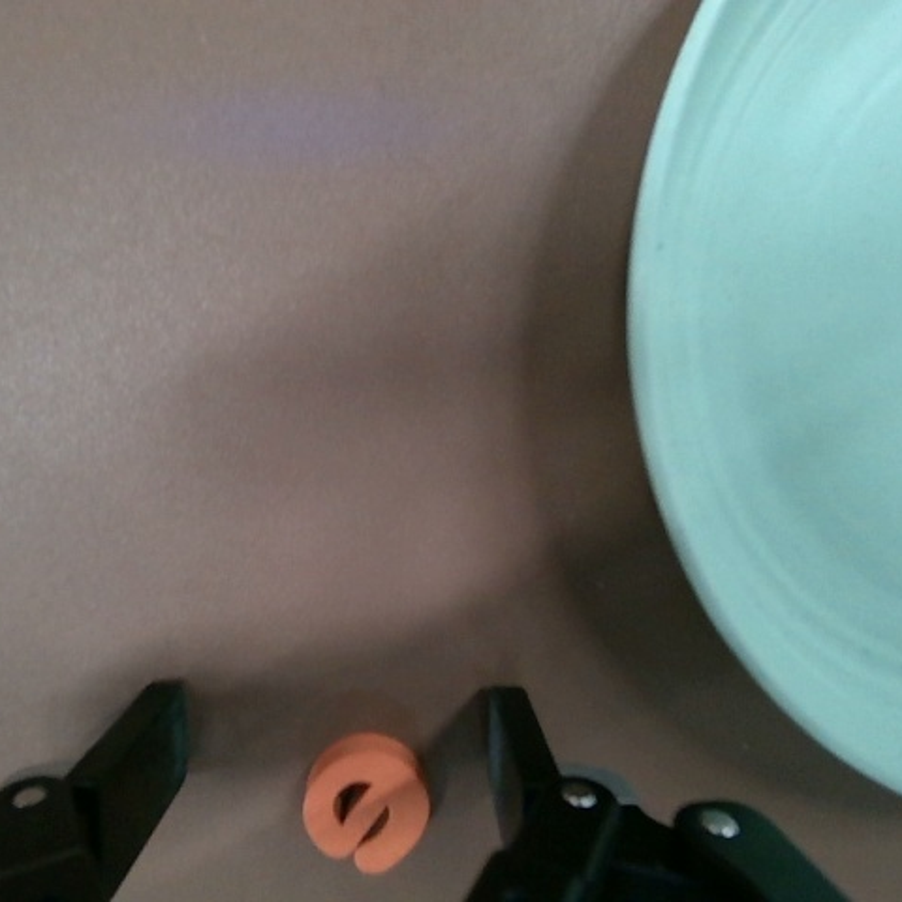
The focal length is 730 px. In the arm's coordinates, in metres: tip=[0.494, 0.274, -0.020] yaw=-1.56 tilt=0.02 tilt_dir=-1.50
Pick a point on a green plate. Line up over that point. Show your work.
Green plate: at (837, 412)
Spot straight below the gripper: (341, 718)
Offset right in the picture ≈ 0.097 m
Offset up in the picture ≈ 0.070 m
Picture right, in the arm's axes = (cos(yaw), sin(yaw)) = (cos(-1.56), sin(-1.56)) = (0.011, -1.000)
Picture up, in the arm's axes = (-sin(yaw), cos(yaw)) = (1.000, 0.011)
Move = offset right × picture right + offset up × picture up = 0.097 × (0.011, -1.000) + 0.070 × (1.000, 0.011) = (0.071, -0.096) m
New position = tip + move = (0.494, 0.274) + (0.071, -0.096) = (0.565, 0.178) m
Distance to move = √(0.071² + (-0.096)²) = 0.119 m
Lined up already (within 0.02 m)? 0.119 ≥ 0.02, so no
